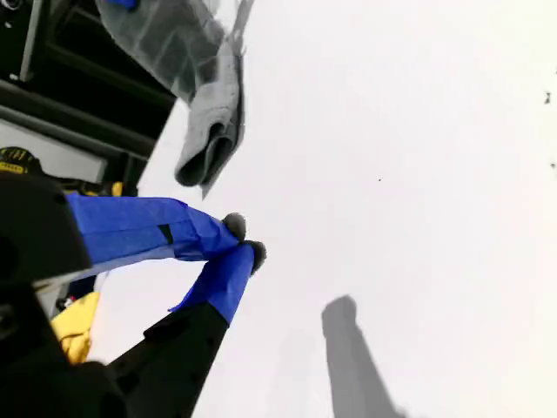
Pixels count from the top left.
- Which is further off, the point at [417, 161] or the point at [512, 61]?
- the point at [417, 161]
- The point at [422, 273] closer than 60 millimeters to the lens? Yes or no?
- no
- Let me check the distance from the point at [512, 61] to the point at [417, 161].
- 40 millimeters
- What distance separates the point at [343, 399] from the camera?
- 133 millimeters
- More than 80 millimeters between the camera and the point at [414, 221]? Yes or no?
- yes
- Give me the depth of the point at [407, 296].
- 123 millimeters
- What is the distance between the camera and the point at [532, 135]?
- 104 millimeters
